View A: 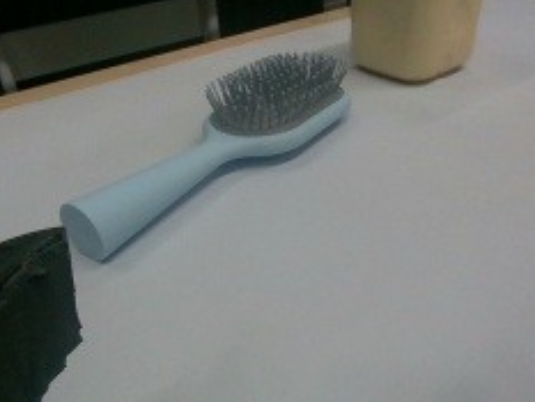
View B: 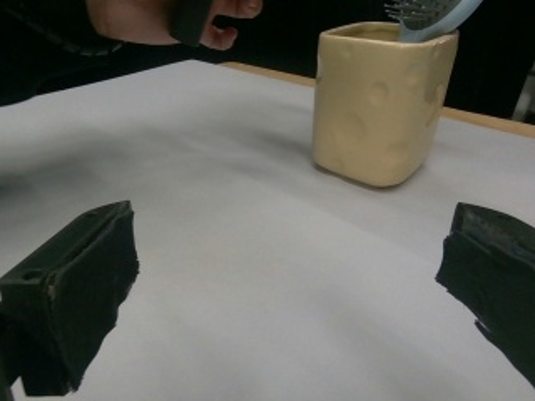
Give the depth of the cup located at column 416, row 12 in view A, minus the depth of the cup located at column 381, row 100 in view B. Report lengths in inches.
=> 4.7 in
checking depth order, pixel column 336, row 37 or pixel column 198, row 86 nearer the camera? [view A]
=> Pixel column 198, row 86
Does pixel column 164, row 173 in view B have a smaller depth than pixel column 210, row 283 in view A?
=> No
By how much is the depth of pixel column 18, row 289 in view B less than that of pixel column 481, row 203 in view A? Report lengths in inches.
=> 8.1 in
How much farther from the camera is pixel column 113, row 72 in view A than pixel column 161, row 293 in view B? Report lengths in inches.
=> 10.6 in
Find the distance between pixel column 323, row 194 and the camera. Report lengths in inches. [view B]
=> 11.5 in
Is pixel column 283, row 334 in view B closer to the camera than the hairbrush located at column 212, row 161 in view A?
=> Yes
